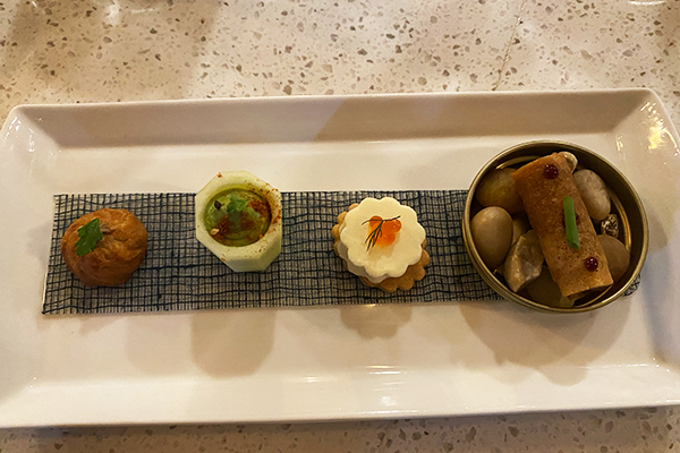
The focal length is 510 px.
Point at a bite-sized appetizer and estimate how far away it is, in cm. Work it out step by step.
Pixel: (562, 225)
Edge pixels: (535, 160), (588, 290)
Apparent size = sqrt((588 - 535)^2 + (290 - 160)^2) = 140 px
True size: about 6.5 cm
Depth = focal length * true size / apparent size = 510 * 6.5 / 140 = 23.7 cm
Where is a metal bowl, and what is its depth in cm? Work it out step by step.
Pixel: (619, 205)
Edge pixels: (472, 187), (646, 248)
Apparent size = sqrt((646 - 472)^2 + (248 - 187)^2) = 184 px
True size: about 9.2 cm
Depth = focal length * true size / apparent size = 510 * 9.2 / 184 = 25.5 cm
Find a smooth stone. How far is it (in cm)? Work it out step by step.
Pixel: (492, 234)
Edge pixels: (492, 206), (492, 271)
Apparent size = 271 - 206 = 65 px
True size: about 3.1 cm
Depth = focal length * true size / apparent size = 510 * 3.1 / 65 = 24.3 cm
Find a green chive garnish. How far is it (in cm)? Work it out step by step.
Pixel: (570, 223)
Edge pixels: (567, 197), (575, 249)
Apparent size = sqrt((575 - 567)^2 + (249 - 197)^2) = 53 px
True size: about 2.4 cm
Depth = focal length * true size / apparent size = 510 * 2.4 / 53 = 23.1 cm
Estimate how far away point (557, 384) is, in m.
0.249
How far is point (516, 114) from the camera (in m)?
0.285
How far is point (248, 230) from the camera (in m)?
0.230
